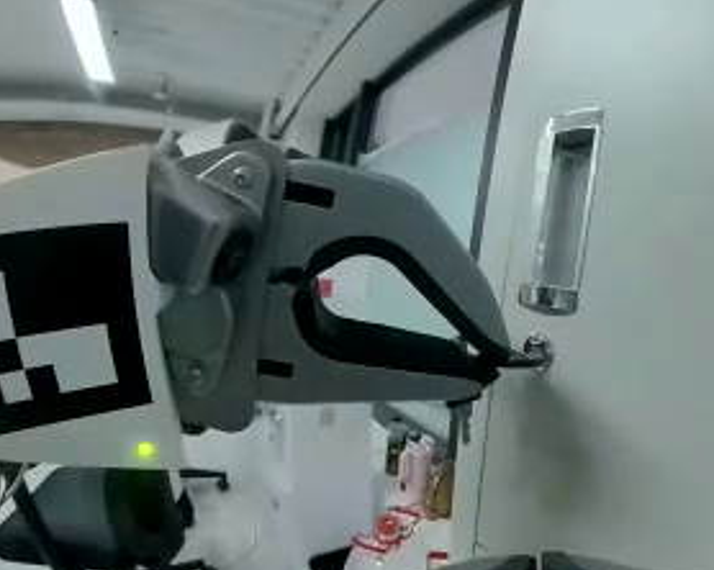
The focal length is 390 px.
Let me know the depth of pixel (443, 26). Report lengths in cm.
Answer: 214.1 cm.
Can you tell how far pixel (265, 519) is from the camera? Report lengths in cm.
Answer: I'd estimate 185.7 cm.
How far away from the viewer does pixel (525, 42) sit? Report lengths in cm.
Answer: The depth is 23.8 cm.
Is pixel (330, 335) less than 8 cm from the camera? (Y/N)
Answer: N
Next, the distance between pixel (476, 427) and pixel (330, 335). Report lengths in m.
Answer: I'd say 0.124 m.
